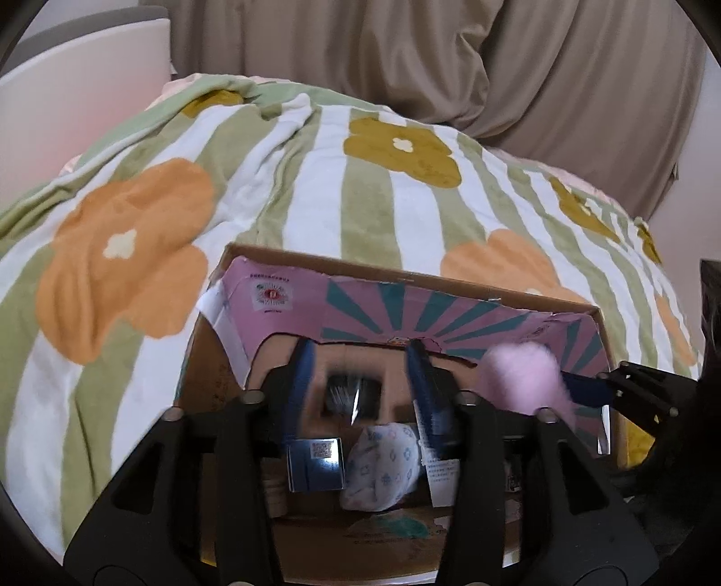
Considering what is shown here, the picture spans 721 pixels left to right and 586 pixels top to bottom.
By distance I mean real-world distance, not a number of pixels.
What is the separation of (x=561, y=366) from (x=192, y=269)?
410mm

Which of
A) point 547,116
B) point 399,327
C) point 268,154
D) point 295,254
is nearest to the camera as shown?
point 295,254

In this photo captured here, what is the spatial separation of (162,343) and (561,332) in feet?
1.27

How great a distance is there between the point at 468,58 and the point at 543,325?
741 millimetres

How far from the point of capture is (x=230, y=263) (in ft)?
0.48

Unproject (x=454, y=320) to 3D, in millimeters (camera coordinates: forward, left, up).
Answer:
(198, -69, -32)

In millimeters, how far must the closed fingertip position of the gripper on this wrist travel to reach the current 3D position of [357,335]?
89

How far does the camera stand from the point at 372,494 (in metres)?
0.14

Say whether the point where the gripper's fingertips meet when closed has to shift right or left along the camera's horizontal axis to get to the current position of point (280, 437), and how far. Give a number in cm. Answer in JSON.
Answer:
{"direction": "left", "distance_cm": 2.1}

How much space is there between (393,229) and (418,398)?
28.9 centimetres

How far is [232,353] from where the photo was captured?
153mm

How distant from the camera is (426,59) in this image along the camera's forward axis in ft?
1.88

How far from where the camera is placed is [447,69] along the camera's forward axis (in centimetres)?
57.1

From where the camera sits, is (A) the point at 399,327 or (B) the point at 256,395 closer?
(B) the point at 256,395

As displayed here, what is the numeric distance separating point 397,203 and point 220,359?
31.3cm

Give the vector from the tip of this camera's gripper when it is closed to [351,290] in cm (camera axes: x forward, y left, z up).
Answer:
(4.4, 0.6, 2.7)

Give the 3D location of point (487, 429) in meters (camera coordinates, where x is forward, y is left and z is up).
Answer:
(0.064, -0.036, -0.043)

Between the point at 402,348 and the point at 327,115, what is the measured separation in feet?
1.89

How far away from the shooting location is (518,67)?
0.53 m

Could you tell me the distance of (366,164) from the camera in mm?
425

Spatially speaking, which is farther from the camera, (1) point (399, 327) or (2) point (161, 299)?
(2) point (161, 299)

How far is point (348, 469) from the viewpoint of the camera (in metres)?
0.15

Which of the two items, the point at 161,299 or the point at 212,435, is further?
the point at 161,299

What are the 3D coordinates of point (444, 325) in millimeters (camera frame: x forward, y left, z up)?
(204, -64, -37)

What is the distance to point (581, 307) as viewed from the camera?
0.19 metres

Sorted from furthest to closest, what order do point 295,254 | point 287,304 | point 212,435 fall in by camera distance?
point 287,304 > point 295,254 > point 212,435

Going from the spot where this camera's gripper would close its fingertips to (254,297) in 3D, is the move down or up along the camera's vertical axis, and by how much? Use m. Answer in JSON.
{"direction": "up", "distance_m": 0.021}
